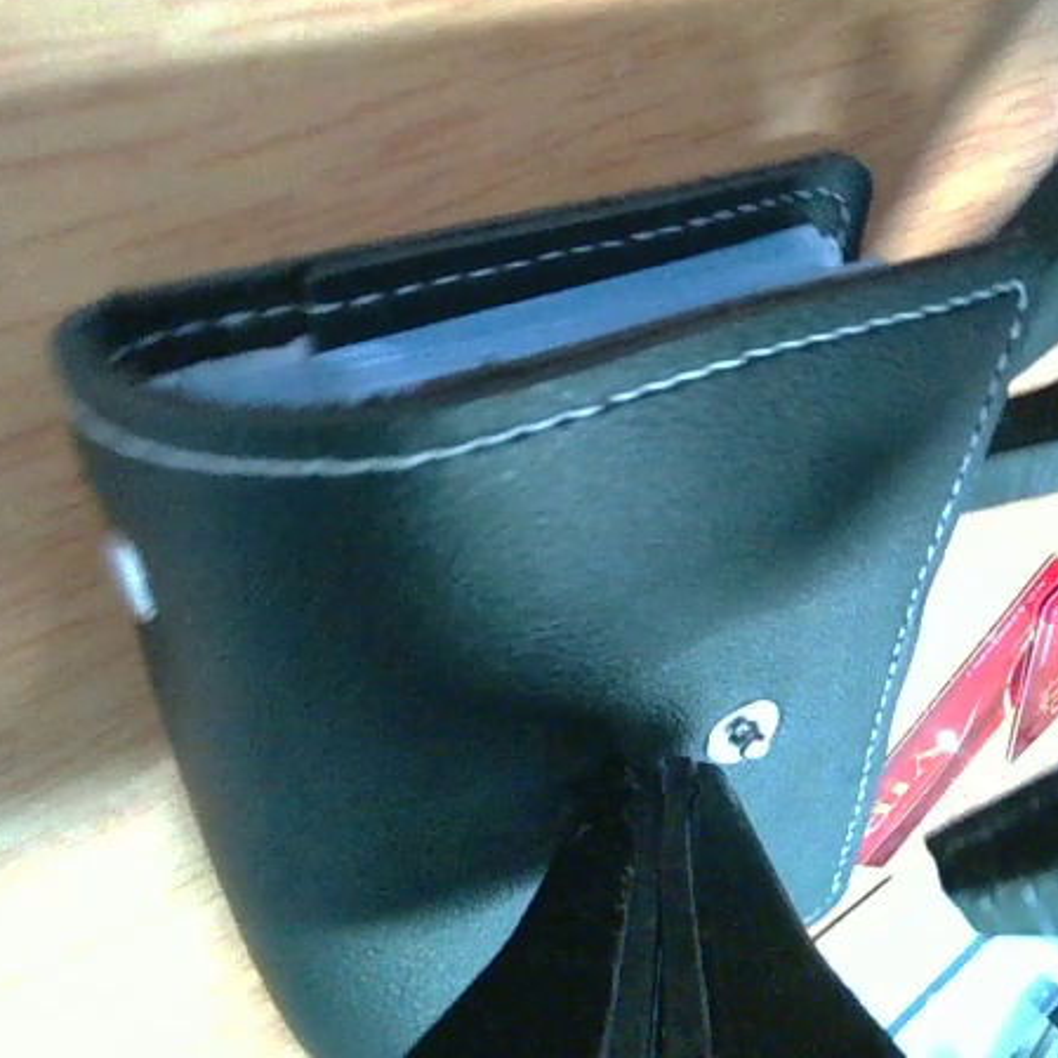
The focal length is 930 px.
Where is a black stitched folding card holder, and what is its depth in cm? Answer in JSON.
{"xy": [486, 505], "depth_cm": 6.3}
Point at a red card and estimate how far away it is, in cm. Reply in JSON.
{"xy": [962, 717], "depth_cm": 21.6}
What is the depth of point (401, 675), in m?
0.068
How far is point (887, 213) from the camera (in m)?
0.103
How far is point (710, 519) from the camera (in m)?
0.077
